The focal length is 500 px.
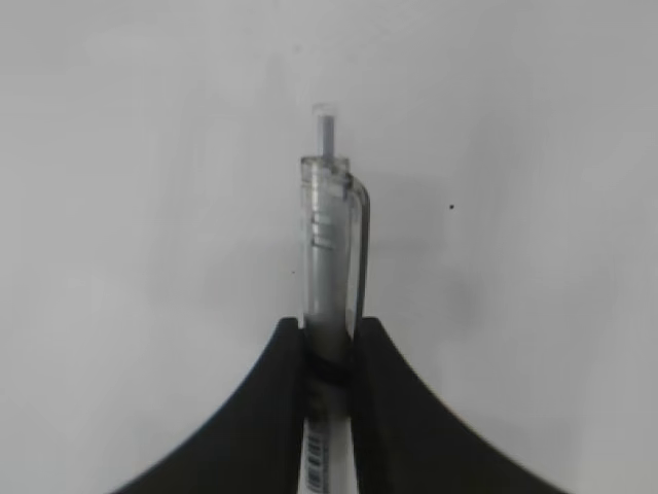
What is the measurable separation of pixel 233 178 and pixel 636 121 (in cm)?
12.1

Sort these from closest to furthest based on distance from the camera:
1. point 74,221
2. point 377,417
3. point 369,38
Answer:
point 377,417 < point 369,38 < point 74,221

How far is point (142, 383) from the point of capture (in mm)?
179

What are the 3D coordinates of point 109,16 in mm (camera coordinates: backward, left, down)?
(-153, 67, -63)

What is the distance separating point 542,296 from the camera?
0.528 ft

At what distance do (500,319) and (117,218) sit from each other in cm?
12.9

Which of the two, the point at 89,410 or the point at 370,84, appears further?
the point at 89,410

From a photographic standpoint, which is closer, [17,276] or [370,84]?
[370,84]

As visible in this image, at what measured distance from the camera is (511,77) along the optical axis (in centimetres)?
14.8

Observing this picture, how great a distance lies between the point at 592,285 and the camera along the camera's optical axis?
0.159m

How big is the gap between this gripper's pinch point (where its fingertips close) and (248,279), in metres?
0.054

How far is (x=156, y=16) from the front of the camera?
152 mm

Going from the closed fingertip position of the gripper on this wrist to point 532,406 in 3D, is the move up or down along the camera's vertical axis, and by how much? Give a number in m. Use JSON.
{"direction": "down", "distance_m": 0.034}

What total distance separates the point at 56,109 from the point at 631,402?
0.208m

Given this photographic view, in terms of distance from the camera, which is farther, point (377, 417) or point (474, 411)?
point (474, 411)

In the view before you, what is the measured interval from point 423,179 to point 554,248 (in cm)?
4.6

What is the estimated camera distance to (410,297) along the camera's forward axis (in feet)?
0.539

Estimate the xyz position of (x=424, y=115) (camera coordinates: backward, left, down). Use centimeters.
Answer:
(-15.2, -2.8, -3.4)

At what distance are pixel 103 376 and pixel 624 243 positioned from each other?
178 mm

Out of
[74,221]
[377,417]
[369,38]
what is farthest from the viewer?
[74,221]

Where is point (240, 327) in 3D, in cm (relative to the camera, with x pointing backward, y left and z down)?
(-17.1, 3.1, 3.4)

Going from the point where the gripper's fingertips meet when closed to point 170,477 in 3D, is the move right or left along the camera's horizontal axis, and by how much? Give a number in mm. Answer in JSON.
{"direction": "left", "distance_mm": 19}

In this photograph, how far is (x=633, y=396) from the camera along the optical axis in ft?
0.545

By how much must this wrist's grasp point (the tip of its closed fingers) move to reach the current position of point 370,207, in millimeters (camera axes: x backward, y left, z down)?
(-38, -14, -32)

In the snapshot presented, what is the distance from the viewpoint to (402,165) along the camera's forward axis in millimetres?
155

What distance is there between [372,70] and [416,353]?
0.092 metres

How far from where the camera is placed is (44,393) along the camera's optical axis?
7.21 inches
